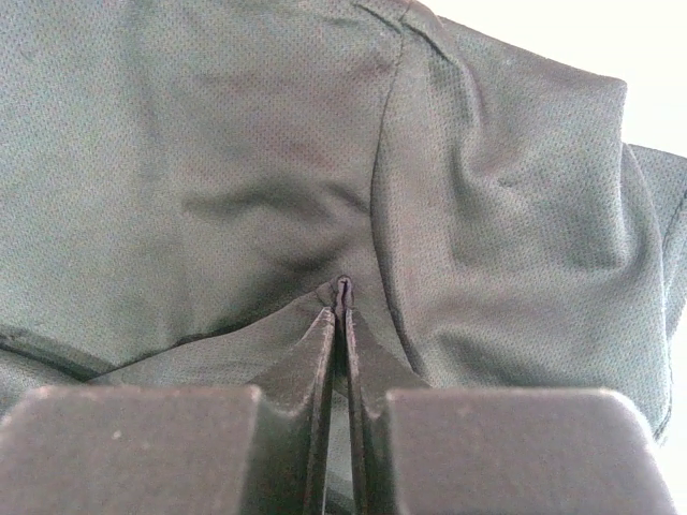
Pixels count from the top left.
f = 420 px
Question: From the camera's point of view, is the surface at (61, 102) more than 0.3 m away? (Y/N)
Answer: N

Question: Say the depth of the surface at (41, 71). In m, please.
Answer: 0.130

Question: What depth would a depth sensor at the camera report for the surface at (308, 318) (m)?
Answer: 0.151

